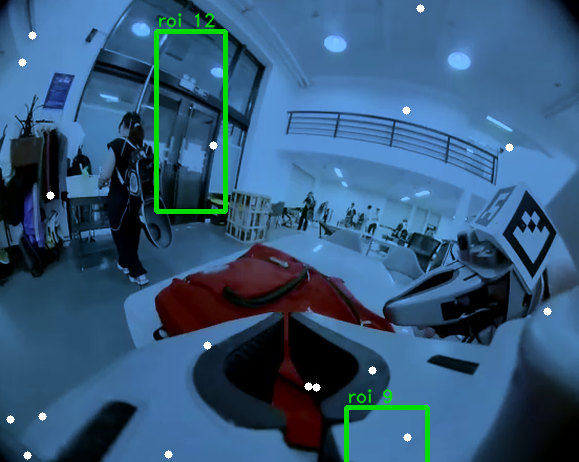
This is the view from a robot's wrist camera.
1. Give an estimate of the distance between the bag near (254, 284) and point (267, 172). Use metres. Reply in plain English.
I'd say 4.54 m.
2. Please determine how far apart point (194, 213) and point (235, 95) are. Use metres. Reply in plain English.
They're about 2.91 m apart.
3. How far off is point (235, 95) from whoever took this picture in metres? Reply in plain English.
Its depth is about 2.95 m.
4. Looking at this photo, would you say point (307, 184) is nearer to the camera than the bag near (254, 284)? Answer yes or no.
no
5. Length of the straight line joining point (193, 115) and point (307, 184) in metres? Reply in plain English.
It's about 4.18 m.
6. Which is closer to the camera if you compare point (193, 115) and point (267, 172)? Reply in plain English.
Point (193, 115) is in front.
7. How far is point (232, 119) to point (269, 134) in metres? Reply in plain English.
Roughly 1.08 m in a straight line.
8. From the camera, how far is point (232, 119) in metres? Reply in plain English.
That's 3.18 m.
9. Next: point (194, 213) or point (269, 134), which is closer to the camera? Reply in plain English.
Point (194, 213).
